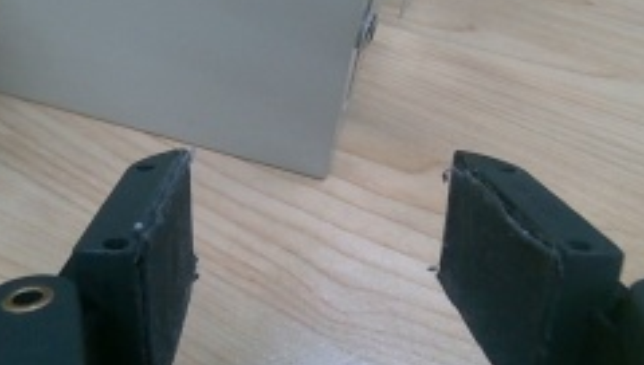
If I'm looking through this camera, how far away is point 575,55?
(A) 0.271 m
(B) 0.124 m
(C) 0.592 m
A
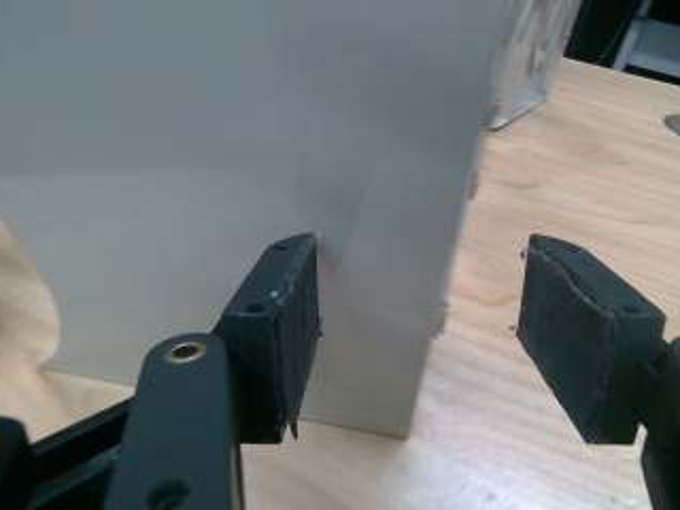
If I'm looking through this camera, how far away is point 678,45?
(A) 1.404 m
(B) 2.434 m
(C) 7.310 m
(D) 4.218 m
A
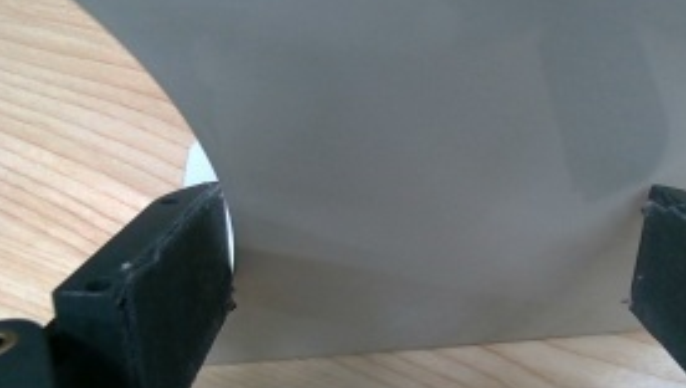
If I'm looking through this camera, how far away is point 495,43?
(A) 0.021 m
(B) 0.011 m
(C) 0.075 m
(D) 0.040 m
C
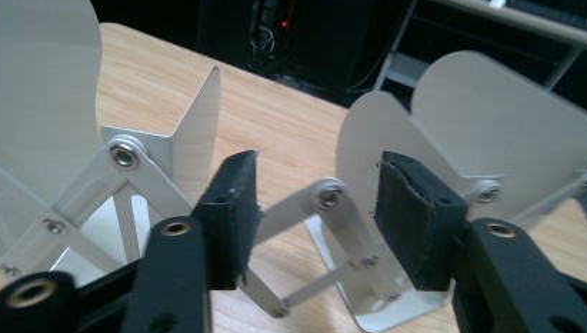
If I'm looking through this camera, how far away is point 560,12?
(A) 0.584 m
(B) 1.251 m
B
